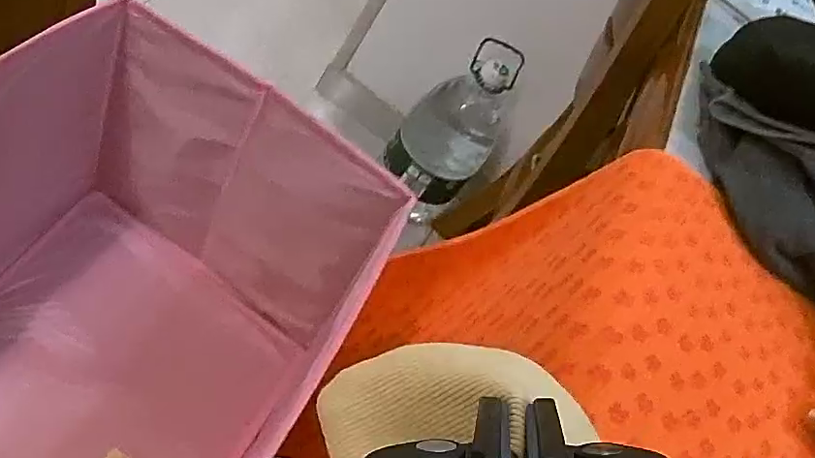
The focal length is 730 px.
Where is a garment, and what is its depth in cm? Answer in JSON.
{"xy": [808, 76], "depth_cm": 47.8}
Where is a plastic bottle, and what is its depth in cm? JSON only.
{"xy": [454, 129], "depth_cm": 130.9}
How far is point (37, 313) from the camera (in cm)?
50.1
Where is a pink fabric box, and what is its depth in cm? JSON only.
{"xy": [109, 242], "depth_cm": 57.3}
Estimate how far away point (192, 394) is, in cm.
54.6
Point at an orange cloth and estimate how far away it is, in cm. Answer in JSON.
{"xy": [625, 282], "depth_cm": 39.6}
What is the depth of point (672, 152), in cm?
52.6
